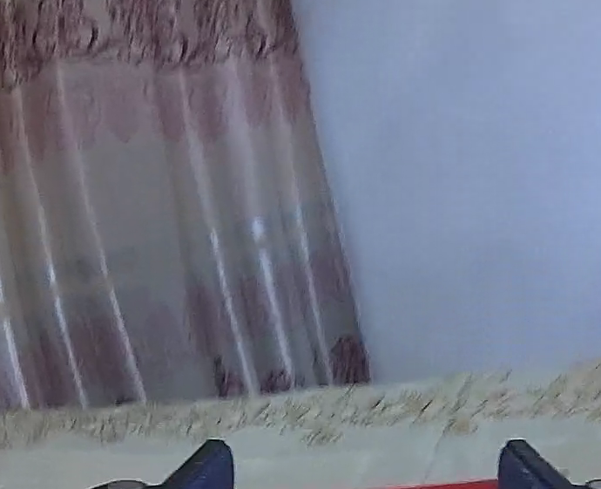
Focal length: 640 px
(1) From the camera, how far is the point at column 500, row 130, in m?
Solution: 1.093 meters
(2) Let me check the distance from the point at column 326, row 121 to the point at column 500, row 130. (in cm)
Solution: 41.4 centimeters
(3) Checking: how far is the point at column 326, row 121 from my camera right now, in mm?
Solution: 1380 millimeters
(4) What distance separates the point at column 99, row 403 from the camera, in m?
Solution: 1.104 meters
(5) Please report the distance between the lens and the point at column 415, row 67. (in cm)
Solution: 119.1 centimeters
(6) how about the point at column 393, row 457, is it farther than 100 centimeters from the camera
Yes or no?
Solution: no
